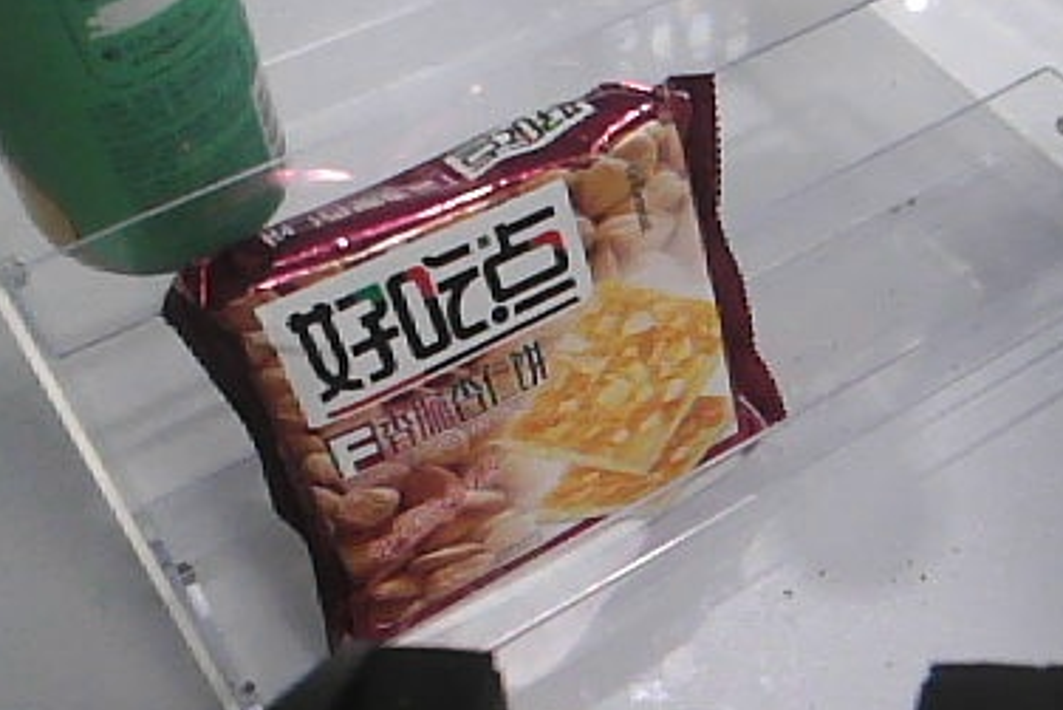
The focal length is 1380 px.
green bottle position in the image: <69, 12>
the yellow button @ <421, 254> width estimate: can't see any yellow button
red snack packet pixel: <504, 349>
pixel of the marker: not found
